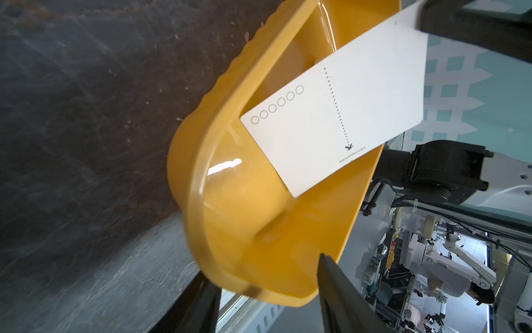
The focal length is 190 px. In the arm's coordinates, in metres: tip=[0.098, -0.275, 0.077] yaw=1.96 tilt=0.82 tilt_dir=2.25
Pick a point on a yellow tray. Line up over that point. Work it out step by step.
Yellow tray: at (259, 235)
Spot straight below the gripper: (208, 219)
Gap right in the image ≈ 0.043 m
Gap up in the image ≈ -0.030 m
Image right, in the arm's axes = (cos(yaw), sin(yaw)) = (cos(1.96), sin(1.96)) = (-0.379, 0.925)
Image up, in the arm's axes = (-sin(yaw), cos(yaw)) = (-0.925, -0.379)
Move = gap right * image right + gap up * image up = 0.043 * (-0.379, 0.925) + (-0.030) * (-0.925, -0.379) = (0.011, 0.051) m
Goal = tip + move = (0.098, -0.275) + (0.011, 0.051) = (0.109, -0.224) m
Distance to move = sqrt(0.011^2 + 0.051^2) = 0.052 m
Lined up before the move (within 0.02 m)? 0.052 >= 0.02, so no
